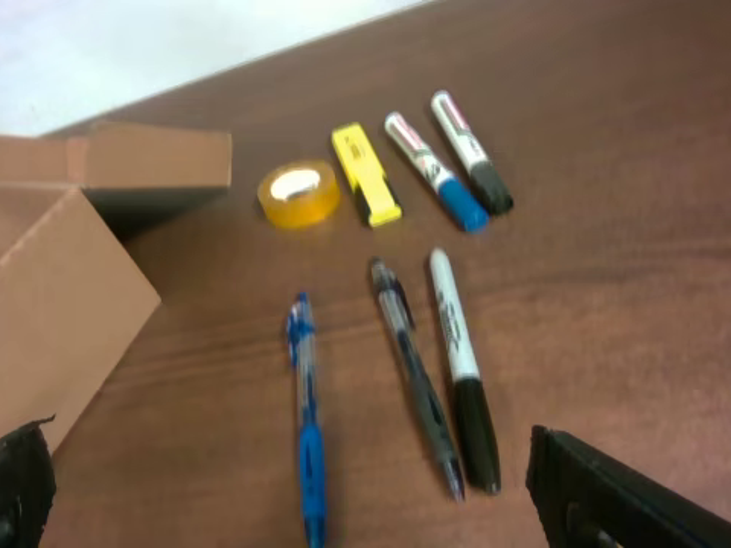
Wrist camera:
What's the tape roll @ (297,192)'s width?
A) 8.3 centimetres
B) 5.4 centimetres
B) 5.4 centimetres

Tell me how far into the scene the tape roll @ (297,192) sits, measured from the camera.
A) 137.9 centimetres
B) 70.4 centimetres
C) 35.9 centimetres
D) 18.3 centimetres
C) 35.9 centimetres

